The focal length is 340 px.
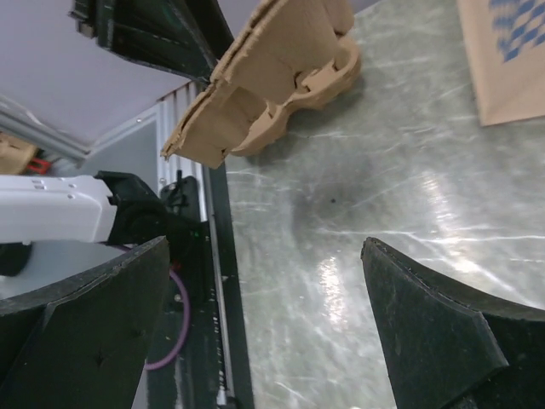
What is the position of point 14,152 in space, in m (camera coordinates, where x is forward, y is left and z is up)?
(0.747, 0.595, 0.114)

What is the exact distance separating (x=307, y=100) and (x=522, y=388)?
1.293 feet

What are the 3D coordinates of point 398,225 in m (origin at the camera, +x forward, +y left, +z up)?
(0.376, -0.134, -0.026)

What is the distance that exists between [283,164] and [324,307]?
0.656ft

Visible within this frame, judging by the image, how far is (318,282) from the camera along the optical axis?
0.394m

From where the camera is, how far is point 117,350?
0.101 meters

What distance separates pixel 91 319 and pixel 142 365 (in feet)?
0.143

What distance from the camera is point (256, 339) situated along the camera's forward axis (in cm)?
40.5

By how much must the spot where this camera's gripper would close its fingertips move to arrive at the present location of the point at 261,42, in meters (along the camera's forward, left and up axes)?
(0.035, 0.004, 0.107)

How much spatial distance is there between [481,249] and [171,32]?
0.337 metres

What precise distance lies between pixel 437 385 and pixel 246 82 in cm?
18.4

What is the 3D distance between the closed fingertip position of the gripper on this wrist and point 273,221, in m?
0.299

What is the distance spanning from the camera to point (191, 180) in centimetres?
53.0

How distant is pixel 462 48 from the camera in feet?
1.345

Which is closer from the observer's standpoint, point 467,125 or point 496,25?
point 496,25

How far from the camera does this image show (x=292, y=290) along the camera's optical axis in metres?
0.405

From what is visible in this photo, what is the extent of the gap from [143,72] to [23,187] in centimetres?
34.9

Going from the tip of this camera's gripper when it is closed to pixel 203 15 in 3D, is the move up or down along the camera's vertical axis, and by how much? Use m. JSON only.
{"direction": "up", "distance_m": 0.157}

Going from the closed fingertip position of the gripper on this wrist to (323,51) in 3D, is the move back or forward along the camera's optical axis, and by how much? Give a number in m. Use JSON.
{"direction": "forward", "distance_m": 0.046}

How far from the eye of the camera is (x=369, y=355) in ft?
1.133

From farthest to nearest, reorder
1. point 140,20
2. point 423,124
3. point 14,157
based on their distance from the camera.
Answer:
point 14,157
point 423,124
point 140,20

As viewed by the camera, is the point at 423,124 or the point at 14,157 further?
the point at 14,157

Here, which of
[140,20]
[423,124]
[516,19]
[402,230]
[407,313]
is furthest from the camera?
[423,124]

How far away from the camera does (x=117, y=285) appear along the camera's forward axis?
100mm

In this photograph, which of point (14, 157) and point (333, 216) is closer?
point (333, 216)

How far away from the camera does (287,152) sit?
0.475 m

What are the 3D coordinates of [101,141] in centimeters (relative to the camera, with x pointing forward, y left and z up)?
(68.6, 36.4, 12.7)
